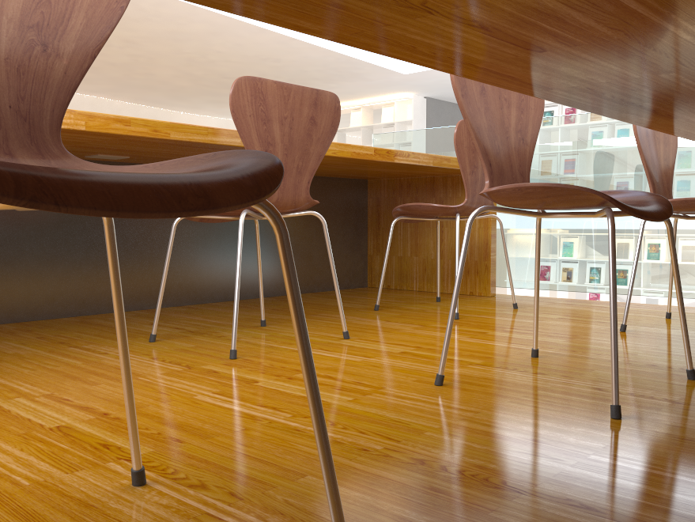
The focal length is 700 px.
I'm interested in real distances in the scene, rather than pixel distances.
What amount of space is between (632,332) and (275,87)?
1285mm

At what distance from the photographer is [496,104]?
154 cm

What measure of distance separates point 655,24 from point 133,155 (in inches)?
73.3

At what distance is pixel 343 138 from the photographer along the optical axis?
1214 cm

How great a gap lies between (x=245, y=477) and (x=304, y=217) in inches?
95.7

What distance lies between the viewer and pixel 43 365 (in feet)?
5.35

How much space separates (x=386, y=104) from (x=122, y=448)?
35.1 ft

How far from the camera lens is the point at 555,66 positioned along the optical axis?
102 cm

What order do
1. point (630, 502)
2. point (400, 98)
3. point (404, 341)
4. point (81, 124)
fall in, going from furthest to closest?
point (400, 98), point (404, 341), point (81, 124), point (630, 502)

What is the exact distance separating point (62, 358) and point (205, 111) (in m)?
11.3

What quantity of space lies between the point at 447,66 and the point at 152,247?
1.92 meters

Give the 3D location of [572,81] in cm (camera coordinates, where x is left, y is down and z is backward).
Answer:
(-36, -29, -113)

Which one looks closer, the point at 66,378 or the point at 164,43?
the point at 66,378

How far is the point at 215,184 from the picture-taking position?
1.78 feet

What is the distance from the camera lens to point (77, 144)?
6.57 ft

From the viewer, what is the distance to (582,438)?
108 centimetres

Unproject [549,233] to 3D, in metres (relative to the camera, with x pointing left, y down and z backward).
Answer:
(-0.89, -0.12, -3.11)

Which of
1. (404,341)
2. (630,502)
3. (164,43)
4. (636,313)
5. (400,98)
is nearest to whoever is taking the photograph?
(630,502)

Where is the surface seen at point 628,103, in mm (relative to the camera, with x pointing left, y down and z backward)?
(-534, -299, -1333)

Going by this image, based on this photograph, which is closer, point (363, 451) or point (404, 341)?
point (363, 451)

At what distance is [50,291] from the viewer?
7.88 feet

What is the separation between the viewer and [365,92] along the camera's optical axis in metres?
10.7
